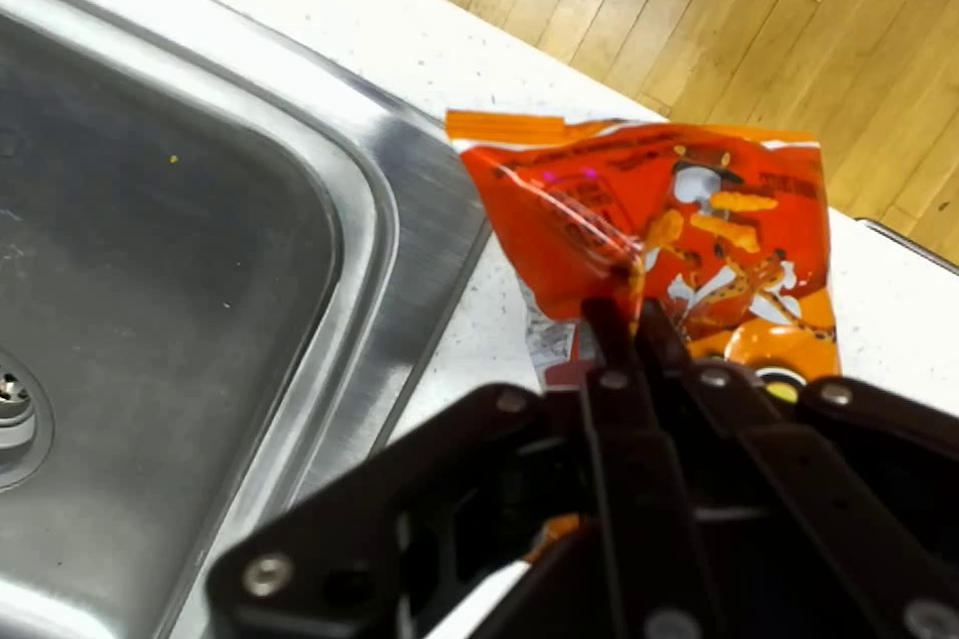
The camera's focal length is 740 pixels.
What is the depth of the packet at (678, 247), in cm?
17.5
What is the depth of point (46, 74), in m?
0.399
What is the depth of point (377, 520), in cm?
9.4
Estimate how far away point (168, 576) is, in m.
0.508
